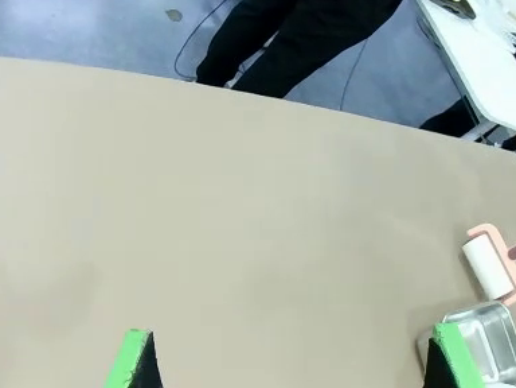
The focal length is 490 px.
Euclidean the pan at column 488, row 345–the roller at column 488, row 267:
12 centimeters
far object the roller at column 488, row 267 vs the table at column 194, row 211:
the roller
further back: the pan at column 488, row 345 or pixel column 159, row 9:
pixel column 159, row 9
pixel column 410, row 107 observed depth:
265 centimeters
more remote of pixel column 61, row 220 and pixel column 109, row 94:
pixel column 109, row 94
